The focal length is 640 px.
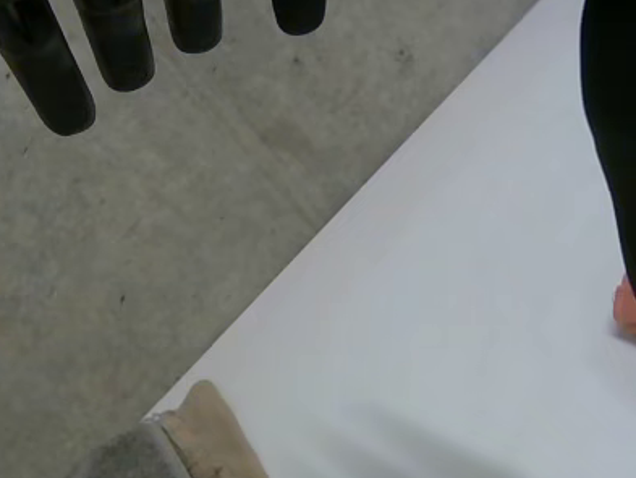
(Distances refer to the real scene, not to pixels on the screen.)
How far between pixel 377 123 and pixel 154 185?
269 mm

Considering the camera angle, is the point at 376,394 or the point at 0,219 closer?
the point at 376,394

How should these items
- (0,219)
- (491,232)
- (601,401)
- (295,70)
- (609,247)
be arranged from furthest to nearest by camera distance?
(295,70) → (0,219) → (491,232) → (609,247) → (601,401)

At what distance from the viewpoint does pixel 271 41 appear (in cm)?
68.9

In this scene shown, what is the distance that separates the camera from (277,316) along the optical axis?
0.60 metres

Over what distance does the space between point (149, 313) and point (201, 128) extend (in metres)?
0.20

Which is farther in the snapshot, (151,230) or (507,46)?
(507,46)

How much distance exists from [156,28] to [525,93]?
1.193ft

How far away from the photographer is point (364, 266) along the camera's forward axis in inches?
21.65

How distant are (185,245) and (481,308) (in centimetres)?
36.1

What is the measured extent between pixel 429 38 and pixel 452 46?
3.4 cm

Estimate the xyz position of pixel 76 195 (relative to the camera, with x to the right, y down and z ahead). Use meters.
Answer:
(-0.230, -0.041, 0.609)

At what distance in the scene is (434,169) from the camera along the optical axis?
618 mm

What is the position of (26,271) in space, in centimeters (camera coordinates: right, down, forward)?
(-27.3, 3.1, 59.1)

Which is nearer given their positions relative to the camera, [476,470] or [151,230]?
[476,470]

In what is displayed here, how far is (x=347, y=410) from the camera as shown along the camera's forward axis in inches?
15.50

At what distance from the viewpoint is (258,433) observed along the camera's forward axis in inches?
17.59

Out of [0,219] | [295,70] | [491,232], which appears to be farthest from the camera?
[295,70]

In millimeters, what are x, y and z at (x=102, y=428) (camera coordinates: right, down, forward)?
(-214, 189, 621)

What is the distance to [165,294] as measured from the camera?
2.121 feet

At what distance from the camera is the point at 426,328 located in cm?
40.6

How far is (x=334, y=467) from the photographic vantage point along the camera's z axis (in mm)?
355

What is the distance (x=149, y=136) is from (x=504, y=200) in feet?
1.16
